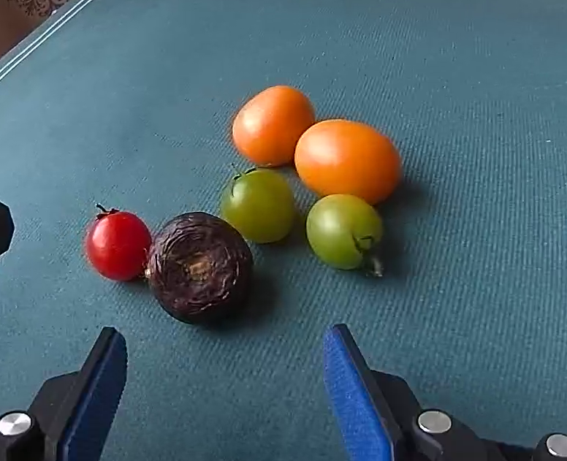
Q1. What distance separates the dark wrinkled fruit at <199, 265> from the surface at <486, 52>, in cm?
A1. Roughly 23.6 cm.

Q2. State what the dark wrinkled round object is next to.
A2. The dark wrinkled round object is next to the small red fruit.

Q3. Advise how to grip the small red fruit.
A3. Gently, without squeezing hard.

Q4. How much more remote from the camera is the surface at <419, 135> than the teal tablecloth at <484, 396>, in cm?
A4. Roughly 8.6 cm.

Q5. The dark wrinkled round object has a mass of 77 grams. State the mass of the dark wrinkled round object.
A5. The dark wrinkled round object has a mass of 77 grams.

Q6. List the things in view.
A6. There are two orange fruits, two green fruits, a small red fruit, a dark wrinkled round object, a teal ribbed surface and parts of a gripper with blue pads.

